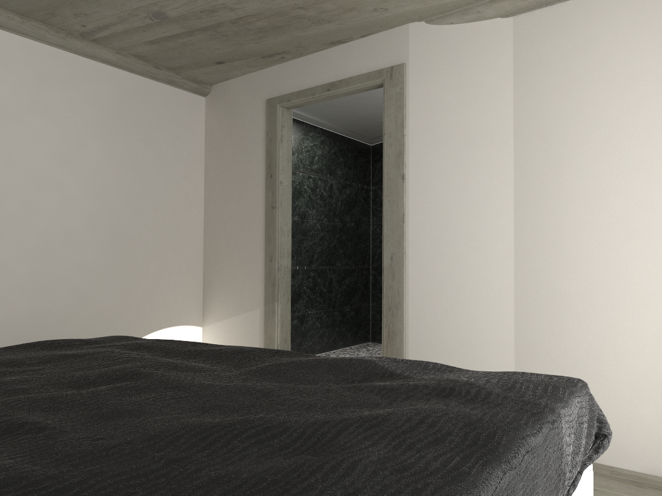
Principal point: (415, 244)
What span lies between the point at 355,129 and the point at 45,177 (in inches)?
151

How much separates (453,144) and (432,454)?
2.91 m

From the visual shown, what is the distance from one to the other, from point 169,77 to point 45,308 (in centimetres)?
216

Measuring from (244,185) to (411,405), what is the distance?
4.02 m

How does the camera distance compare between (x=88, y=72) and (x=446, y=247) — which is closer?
(x=446, y=247)

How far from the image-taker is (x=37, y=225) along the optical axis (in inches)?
157

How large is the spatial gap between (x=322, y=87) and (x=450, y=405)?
3.53 meters

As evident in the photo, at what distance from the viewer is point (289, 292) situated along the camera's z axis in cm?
477

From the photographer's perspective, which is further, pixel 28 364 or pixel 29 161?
pixel 29 161

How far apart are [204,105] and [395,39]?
2316 millimetres

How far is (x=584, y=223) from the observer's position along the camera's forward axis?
3.27 metres

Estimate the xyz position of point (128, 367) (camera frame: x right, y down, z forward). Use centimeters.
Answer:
(-90, 39, 176)

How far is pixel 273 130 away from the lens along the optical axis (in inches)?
186

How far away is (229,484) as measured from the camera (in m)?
0.89

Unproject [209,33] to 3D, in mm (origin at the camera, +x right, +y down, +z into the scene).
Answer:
(-1495, -1527, 4093)

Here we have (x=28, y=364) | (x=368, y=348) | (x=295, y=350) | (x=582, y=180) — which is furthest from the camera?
(x=368, y=348)

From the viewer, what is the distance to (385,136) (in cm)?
399

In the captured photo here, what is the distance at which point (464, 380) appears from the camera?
1615mm

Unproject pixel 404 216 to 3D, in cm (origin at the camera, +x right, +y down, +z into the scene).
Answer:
(-8, -19, 388)

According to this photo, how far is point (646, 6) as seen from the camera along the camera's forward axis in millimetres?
3090

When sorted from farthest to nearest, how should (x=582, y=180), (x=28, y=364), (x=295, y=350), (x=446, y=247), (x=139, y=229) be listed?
(x=295, y=350) > (x=139, y=229) > (x=446, y=247) > (x=582, y=180) > (x=28, y=364)

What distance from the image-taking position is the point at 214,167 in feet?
17.2

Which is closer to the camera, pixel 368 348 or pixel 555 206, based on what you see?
pixel 555 206
